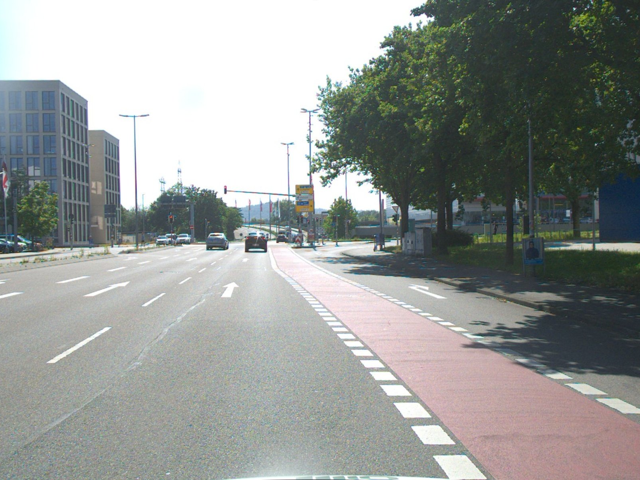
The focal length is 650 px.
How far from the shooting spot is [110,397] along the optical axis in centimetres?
607

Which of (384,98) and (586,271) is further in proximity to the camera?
(384,98)

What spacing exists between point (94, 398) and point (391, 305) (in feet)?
29.6

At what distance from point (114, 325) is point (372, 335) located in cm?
427

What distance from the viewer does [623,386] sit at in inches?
267

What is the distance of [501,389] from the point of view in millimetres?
6509

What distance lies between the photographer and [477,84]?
15771mm

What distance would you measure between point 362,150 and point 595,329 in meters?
23.2

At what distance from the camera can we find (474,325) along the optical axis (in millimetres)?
11263

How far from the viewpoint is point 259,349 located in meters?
8.65

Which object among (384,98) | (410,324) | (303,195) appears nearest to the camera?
(410,324)

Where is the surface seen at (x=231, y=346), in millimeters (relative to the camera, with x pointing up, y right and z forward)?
(-1409, -1239, 8971)

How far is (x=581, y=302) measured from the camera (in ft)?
46.2

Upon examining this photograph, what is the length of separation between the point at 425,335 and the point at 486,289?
8.30 metres

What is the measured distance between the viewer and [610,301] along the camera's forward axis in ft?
46.5

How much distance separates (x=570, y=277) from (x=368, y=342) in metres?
12.4

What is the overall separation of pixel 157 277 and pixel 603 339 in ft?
51.9

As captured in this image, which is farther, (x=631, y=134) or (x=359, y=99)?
(x=359, y=99)

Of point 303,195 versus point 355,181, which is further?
point 303,195

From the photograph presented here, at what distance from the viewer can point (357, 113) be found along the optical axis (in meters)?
32.9

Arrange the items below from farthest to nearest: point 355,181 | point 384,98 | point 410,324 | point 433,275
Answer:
point 355,181, point 384,98, point 433,275, point 410,324

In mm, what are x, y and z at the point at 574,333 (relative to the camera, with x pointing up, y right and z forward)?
(-1434, 4120, 10518)

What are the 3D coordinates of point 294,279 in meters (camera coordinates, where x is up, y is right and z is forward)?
(-1.28, -0.88, 21.90)
